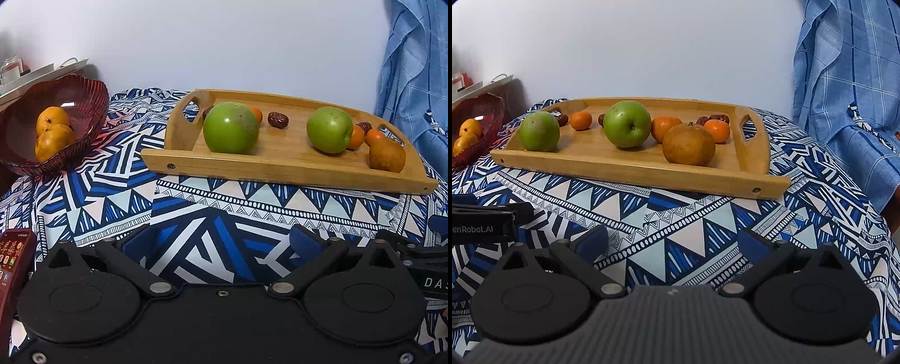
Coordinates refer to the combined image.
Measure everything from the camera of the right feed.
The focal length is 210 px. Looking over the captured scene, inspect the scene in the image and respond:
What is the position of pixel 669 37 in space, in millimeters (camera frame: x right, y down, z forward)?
(-12, -386, 479)

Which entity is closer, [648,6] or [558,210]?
[558,210]

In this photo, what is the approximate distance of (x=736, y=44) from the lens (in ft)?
1.556

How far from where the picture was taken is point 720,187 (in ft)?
0.606

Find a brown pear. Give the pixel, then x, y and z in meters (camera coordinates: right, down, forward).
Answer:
(688, 144), at (0.014, -0.030, 0.185)

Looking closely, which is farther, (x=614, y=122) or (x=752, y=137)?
(x=752, y=137)

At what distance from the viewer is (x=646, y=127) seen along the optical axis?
0.752ft

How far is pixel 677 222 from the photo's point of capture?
0.169 m

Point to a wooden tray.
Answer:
(609,165)

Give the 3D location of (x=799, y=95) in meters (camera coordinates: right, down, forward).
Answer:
(0.380, -0.251, 0.512)

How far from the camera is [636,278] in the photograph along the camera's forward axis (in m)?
0.129

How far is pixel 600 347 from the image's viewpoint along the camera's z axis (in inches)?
1.31

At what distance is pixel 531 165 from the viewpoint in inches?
8.33

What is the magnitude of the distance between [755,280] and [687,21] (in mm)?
601

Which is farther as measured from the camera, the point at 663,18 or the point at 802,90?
the point at 802,90

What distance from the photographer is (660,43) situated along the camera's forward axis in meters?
0.492

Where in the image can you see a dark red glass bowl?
(494,112)

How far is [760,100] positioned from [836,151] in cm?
27.3

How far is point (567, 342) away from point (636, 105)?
226mm

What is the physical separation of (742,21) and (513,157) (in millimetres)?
607
